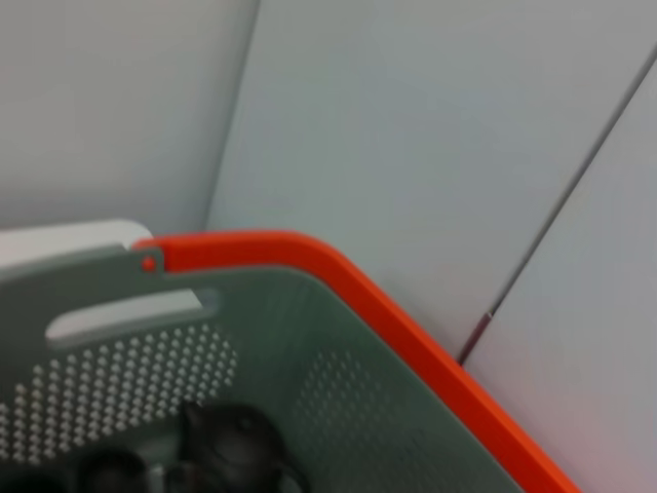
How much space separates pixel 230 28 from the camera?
2.128ft

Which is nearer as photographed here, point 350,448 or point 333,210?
point 350,448

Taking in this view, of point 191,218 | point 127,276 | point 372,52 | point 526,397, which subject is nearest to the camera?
point 127,276

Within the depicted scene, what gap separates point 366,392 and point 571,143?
21.0cm

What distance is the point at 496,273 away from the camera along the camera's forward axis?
17.47 inches

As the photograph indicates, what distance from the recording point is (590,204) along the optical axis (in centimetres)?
38.3

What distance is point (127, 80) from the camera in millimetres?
624

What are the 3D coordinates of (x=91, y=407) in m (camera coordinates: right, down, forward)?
(-0.161, 0.104, 0.417)

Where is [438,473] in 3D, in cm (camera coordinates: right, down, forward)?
(6.5, 13.9, 39.0)

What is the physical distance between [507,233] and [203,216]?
1.531ft

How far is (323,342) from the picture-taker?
45.2 cm

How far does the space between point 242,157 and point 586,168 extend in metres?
0.414

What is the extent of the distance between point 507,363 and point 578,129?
16.7 cm

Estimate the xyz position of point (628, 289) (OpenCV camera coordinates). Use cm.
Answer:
(17.3, 2.3, 37.0)

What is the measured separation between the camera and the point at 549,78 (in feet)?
1.307

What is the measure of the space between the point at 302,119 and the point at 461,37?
202 millimetres

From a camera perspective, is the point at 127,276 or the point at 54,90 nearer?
the point at 127,276

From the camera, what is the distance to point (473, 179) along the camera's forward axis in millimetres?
452

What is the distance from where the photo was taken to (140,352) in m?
0.414

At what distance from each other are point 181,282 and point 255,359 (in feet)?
0.392

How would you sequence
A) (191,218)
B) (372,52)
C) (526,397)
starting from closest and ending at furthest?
1. (526,397)
2. (372,52)
3. (191,218)

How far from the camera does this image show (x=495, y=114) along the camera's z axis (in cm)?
43.3

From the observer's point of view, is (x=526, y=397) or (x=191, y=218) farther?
(x=191, y=218)
